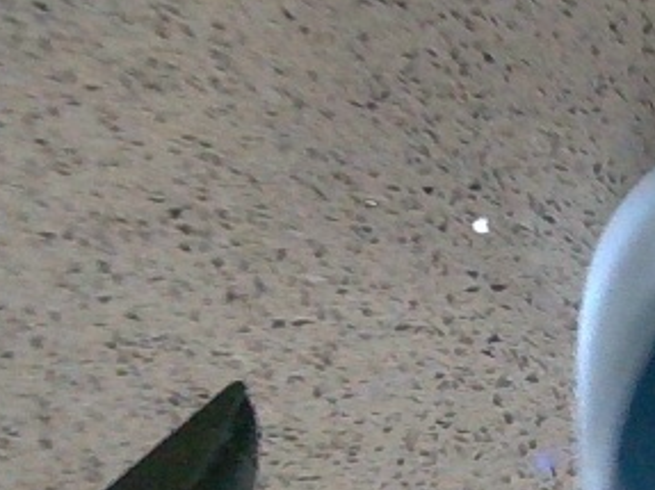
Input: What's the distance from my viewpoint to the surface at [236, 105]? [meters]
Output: 0.193 m
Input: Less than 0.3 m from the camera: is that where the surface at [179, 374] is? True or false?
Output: True
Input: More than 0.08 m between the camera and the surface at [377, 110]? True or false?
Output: True
